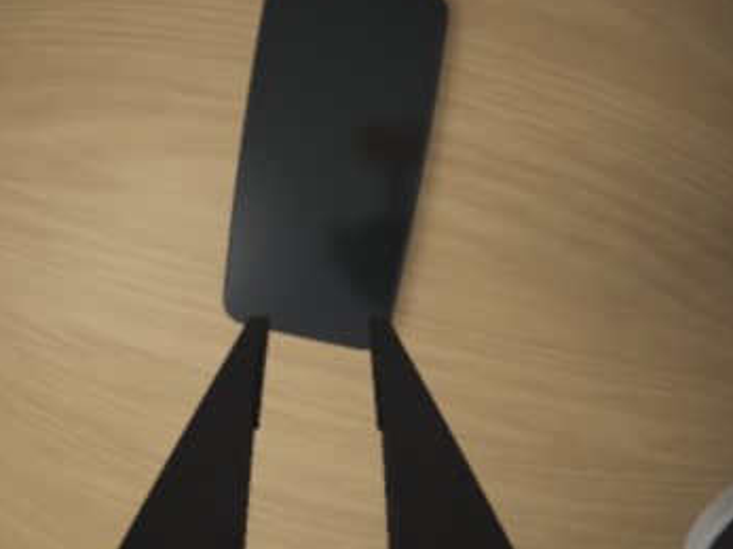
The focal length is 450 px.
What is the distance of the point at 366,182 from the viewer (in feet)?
0.558

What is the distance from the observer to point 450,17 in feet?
0.515

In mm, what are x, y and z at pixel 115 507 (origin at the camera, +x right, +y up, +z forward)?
(-171, -167, 247)

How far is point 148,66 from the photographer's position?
0.167 meters

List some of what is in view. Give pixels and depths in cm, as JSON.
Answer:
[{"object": "phone", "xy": [332, 153], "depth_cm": 16.7}]

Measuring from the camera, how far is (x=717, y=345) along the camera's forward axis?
0.189m

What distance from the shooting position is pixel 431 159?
17.4 cm

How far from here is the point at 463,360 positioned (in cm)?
19.8

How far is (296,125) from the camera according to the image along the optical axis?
165 mm

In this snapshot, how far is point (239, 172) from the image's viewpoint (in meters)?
0.171

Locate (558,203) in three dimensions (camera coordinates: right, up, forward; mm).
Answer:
(82, 29, 176)

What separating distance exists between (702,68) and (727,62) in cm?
2.0
